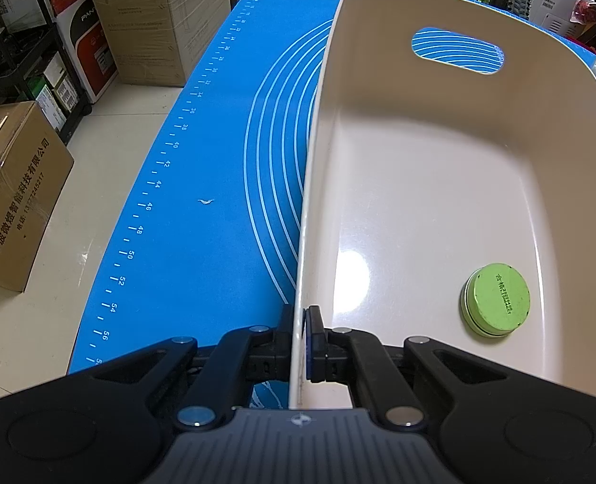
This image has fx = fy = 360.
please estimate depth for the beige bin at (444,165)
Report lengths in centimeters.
26.8

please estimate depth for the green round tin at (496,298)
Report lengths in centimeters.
20.1

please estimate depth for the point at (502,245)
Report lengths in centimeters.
23.7

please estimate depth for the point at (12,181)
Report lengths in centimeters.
57.2

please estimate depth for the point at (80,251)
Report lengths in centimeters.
70.1

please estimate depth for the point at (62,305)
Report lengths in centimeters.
64.6

